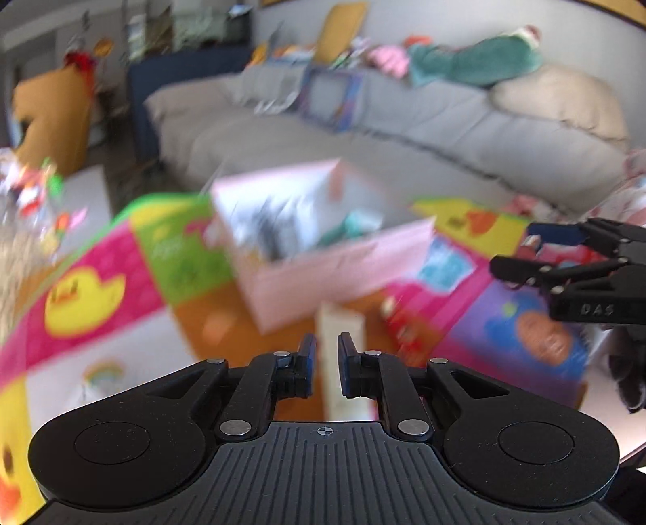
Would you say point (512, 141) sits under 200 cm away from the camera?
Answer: yes
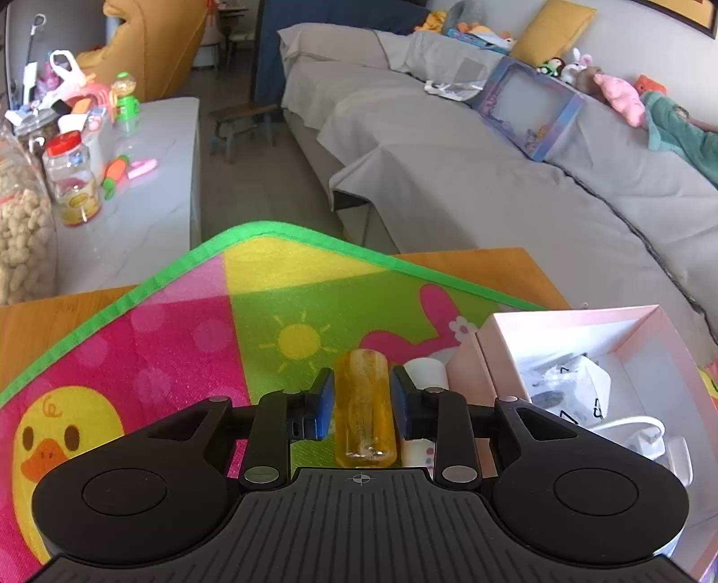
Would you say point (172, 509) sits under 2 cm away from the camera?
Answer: no
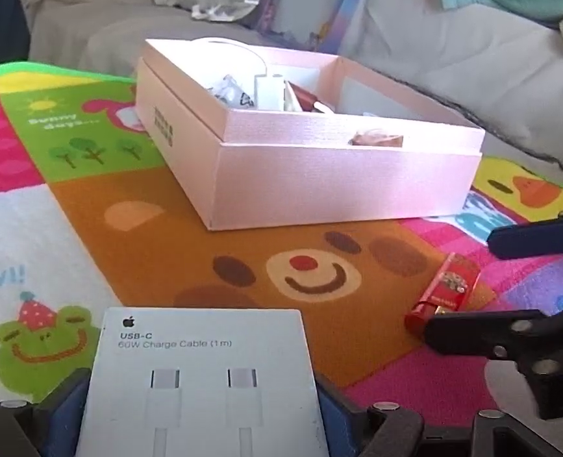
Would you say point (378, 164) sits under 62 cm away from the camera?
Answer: yes
